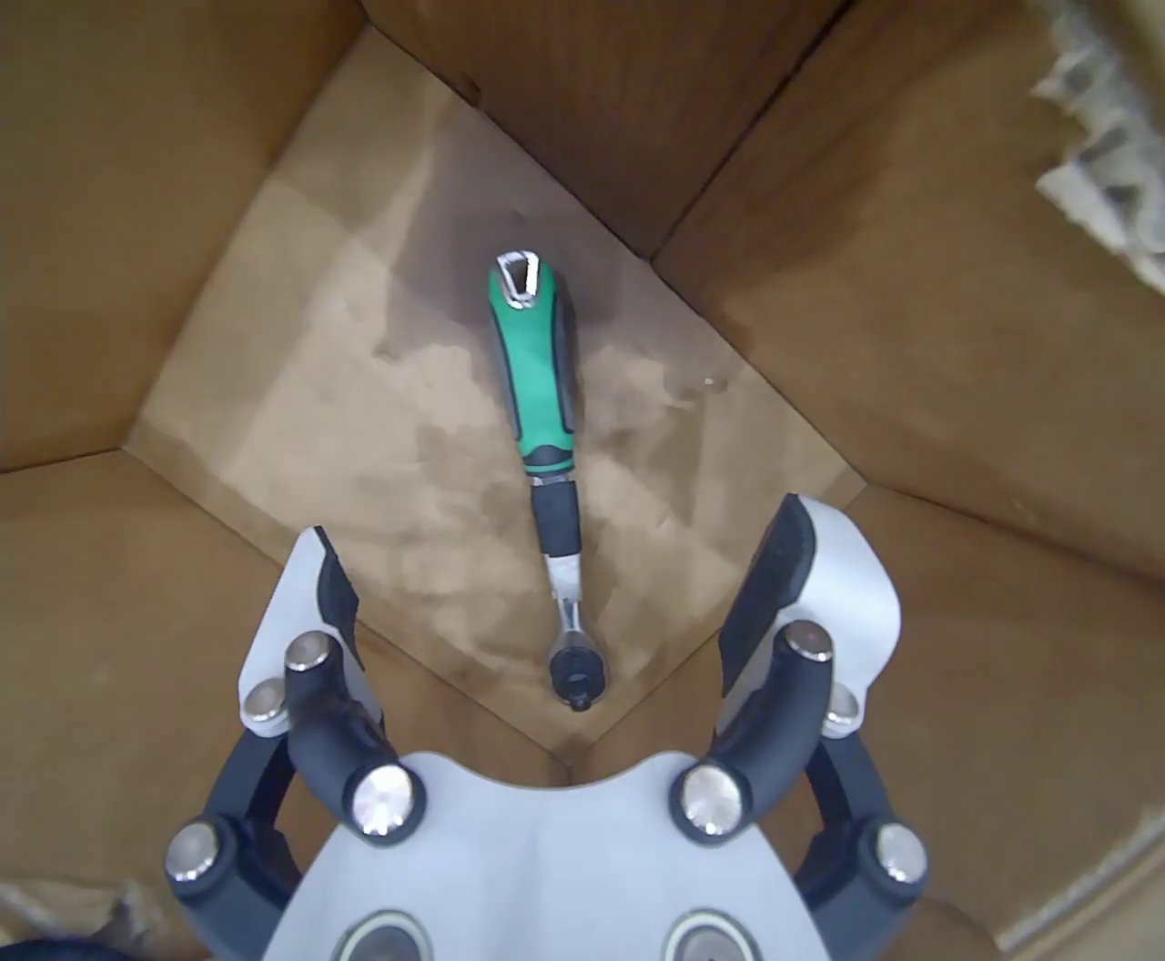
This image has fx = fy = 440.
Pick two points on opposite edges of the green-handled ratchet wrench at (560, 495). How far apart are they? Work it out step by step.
Physical span ~ 19.4 cm
Endpoints: (521, 250), (594, 701)
Span in pixels = sqrt((594 - 521)**2 + (701 - 250)**2) = 457 px
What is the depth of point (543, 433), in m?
0.178
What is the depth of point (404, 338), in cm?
19.3
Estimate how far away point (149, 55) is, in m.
0.105
